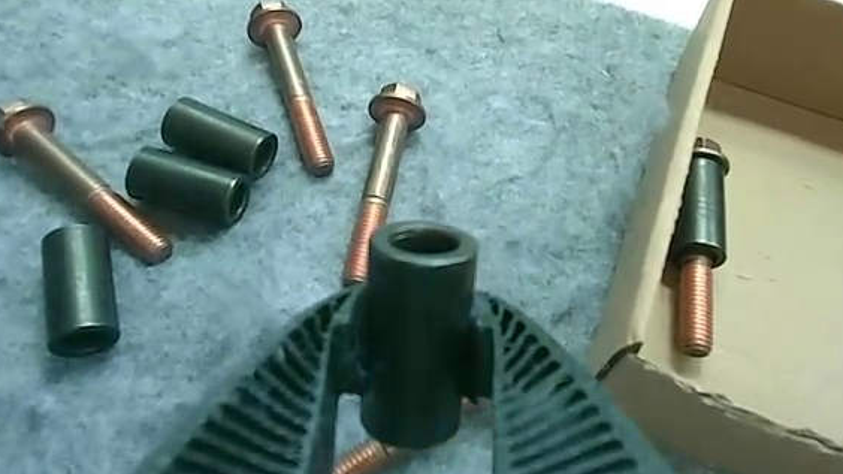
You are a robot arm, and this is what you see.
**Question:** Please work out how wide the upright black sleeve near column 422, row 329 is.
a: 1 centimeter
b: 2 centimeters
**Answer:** b

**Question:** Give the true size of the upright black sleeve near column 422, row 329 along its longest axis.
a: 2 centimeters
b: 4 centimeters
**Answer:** b

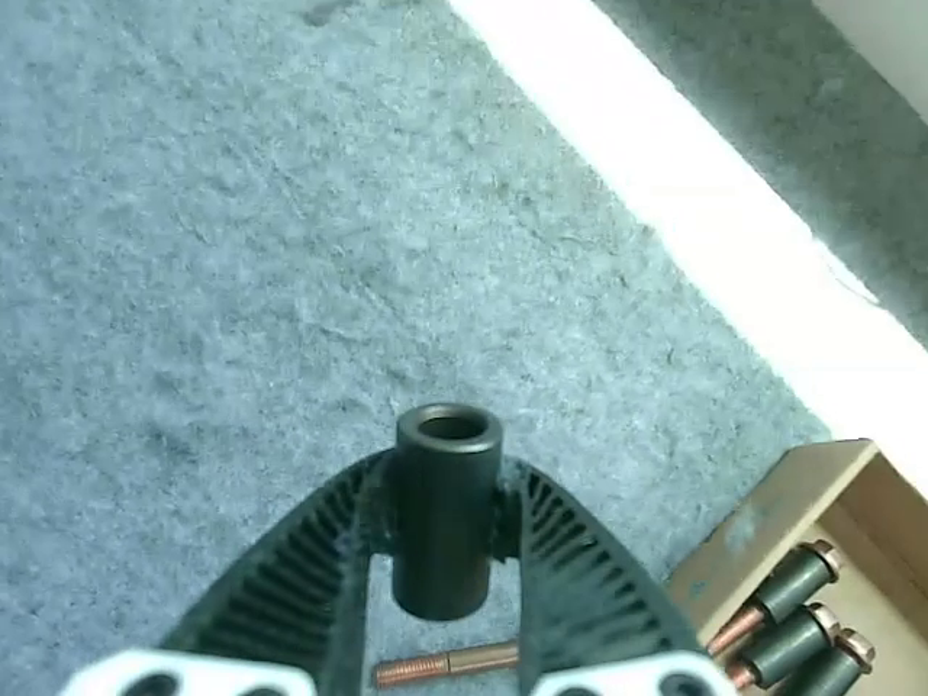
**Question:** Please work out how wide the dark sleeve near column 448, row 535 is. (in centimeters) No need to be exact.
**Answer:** 2 centimeters.

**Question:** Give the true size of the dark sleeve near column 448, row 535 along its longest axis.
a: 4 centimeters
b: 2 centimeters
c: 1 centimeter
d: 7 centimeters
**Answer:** a

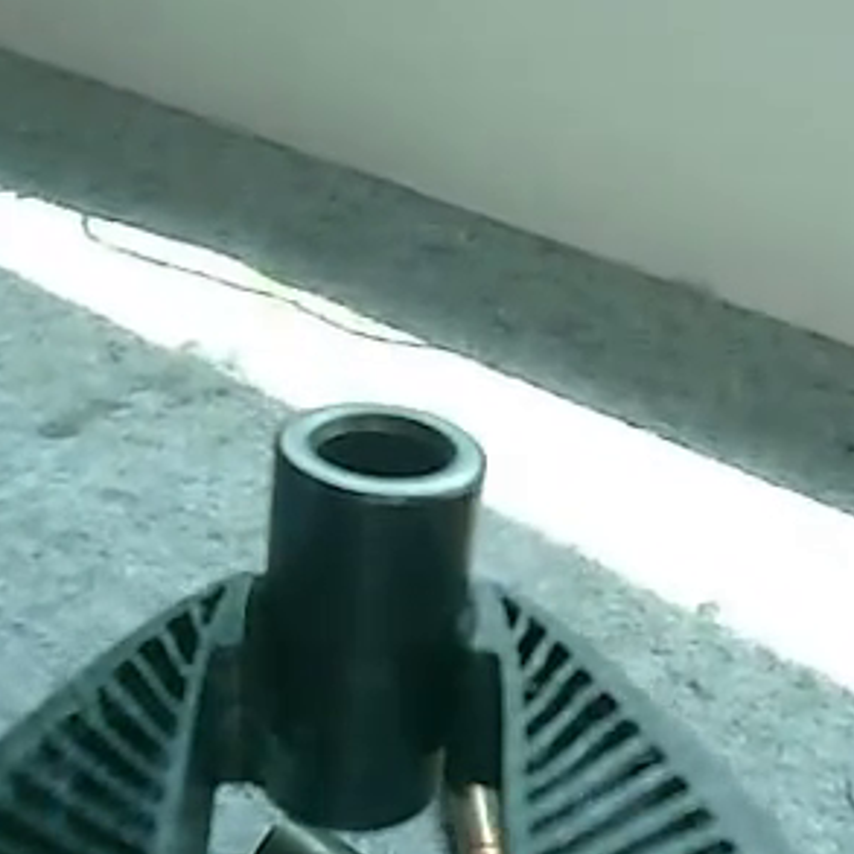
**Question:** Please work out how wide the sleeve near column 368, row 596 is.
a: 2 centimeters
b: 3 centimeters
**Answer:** a

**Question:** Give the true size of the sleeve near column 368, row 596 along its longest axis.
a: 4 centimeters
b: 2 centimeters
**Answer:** a

